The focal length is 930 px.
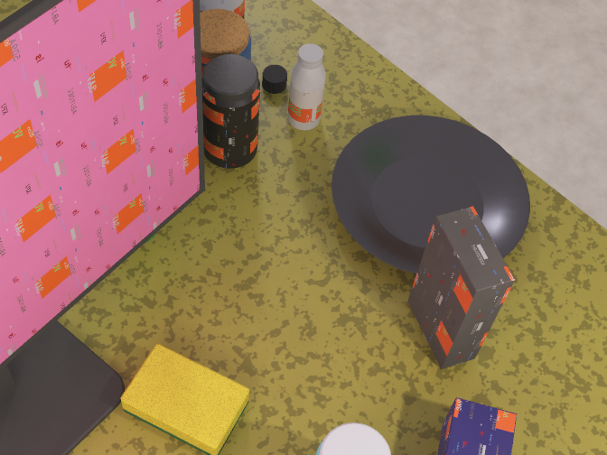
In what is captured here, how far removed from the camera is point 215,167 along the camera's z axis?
45.84 inches

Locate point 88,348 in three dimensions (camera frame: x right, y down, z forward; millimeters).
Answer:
(-232, 132, 1005)

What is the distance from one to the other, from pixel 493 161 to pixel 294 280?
304mm

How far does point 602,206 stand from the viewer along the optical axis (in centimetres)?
228.2

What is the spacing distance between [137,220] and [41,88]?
0.888 ft

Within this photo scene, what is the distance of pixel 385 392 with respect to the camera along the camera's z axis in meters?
1.01

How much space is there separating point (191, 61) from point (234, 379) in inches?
13.87

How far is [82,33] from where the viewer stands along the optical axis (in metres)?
0.70

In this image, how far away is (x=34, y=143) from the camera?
0.73m

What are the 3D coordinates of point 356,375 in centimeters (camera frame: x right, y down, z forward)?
(5.8, 16.1, 102.0)

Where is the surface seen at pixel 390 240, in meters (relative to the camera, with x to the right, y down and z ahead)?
(0.104, 0.016, 1.113)

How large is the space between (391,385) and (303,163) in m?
0.31

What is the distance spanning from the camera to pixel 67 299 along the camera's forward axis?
3.040 ft

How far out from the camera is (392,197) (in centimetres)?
115.3

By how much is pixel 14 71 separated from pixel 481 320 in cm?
52.5

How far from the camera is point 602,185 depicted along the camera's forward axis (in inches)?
91.24

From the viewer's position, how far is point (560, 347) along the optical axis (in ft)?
3.47

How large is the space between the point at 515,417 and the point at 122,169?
45.5 cm
